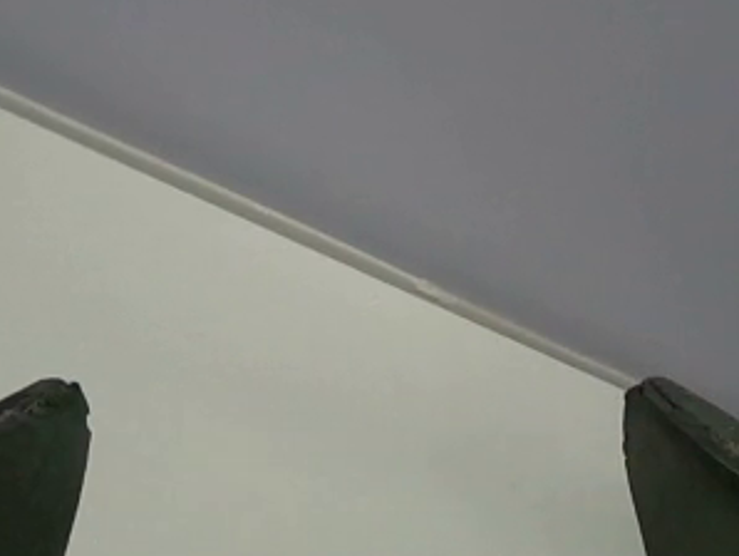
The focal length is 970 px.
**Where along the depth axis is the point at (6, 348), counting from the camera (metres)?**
0.569 metres

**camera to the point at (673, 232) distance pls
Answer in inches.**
35.0 inches

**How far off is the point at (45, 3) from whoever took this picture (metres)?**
0.729 metres

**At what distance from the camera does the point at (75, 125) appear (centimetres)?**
76.8 centimetres

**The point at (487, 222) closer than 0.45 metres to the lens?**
no

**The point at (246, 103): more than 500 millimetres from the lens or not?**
yes

